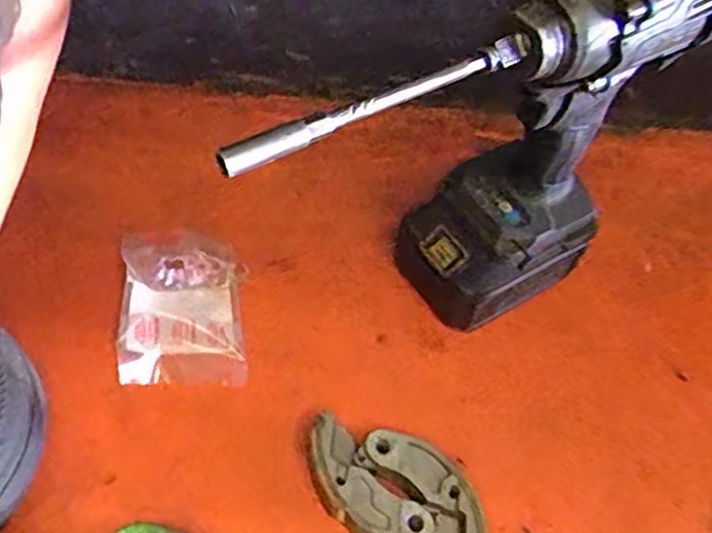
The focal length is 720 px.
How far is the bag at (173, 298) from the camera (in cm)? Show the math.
Edges: (181, 231), (181, 383)
Real size ≈ 10.0 cm
Apparent size = 383 - 231 = 152 px
Depth = focal length · real size / apparent size = 720 · 10.0 / 152 = 47.4 cm
